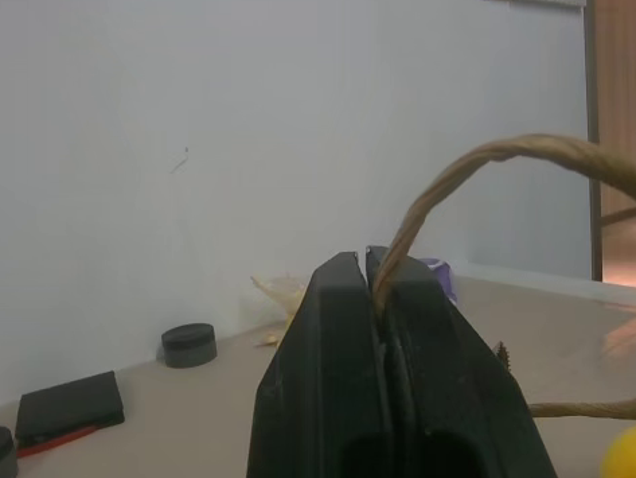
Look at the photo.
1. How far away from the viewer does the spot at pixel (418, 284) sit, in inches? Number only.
3.0
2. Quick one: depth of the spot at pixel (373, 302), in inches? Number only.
2.9
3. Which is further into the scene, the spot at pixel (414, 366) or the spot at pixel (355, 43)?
spot at pixel (355, 43)
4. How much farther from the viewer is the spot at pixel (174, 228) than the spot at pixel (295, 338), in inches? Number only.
24.8
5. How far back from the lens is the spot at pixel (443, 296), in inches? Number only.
2.9
